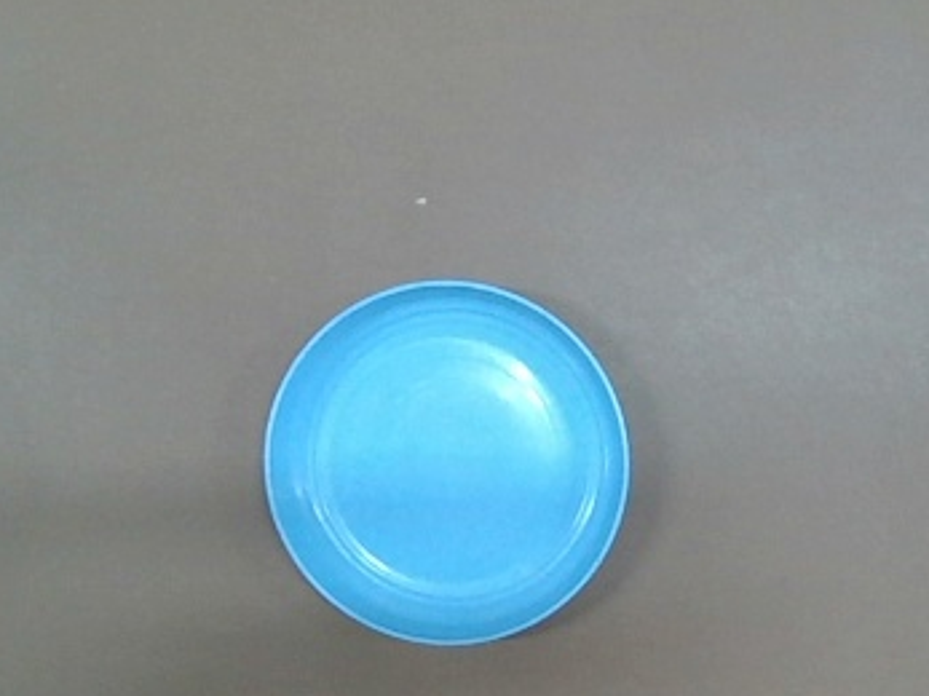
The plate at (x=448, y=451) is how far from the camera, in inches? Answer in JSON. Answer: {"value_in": 22.5}
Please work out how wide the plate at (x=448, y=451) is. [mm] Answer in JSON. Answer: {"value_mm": 196}
